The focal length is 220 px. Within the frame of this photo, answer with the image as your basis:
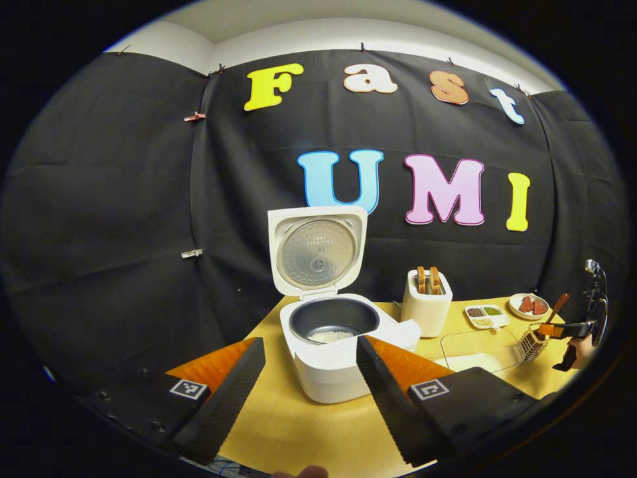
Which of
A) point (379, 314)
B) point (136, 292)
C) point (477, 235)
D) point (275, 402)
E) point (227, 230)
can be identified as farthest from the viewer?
point (227, 230)

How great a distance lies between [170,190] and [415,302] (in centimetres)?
99.5

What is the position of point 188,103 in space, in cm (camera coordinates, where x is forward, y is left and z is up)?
(68.0, 61.5, 75.8)

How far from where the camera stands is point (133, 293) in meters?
0.522

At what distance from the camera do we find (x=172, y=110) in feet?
1.992

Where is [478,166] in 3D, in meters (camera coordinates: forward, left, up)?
(0.643, -0.661, 0.342)

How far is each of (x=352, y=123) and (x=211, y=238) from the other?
0.827 metres

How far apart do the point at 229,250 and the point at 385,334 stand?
30.49 inches

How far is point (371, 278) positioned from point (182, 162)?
3.261 feet

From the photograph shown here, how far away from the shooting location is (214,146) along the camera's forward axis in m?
0.793

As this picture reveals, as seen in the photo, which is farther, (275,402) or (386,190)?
(386,190)

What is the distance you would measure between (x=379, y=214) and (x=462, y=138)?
55.8cm

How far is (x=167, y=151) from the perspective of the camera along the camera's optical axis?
2.130 feet

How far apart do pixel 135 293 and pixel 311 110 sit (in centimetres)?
106.1

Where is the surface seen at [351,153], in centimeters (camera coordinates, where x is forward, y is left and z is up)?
(74.9, -12.9, 37.4)

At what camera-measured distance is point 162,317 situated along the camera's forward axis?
63.5 cm

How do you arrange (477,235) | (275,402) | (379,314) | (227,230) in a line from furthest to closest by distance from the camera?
(227,230) → (477,235) → (379,314) → (275,402)

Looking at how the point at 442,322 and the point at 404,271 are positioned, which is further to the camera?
the point at 404,271

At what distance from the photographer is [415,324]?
13.32 inches

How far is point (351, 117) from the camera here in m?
0.714

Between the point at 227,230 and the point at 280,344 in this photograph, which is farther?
the point at 227,230

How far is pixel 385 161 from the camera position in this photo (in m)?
0.739

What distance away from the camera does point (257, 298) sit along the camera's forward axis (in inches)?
36.94
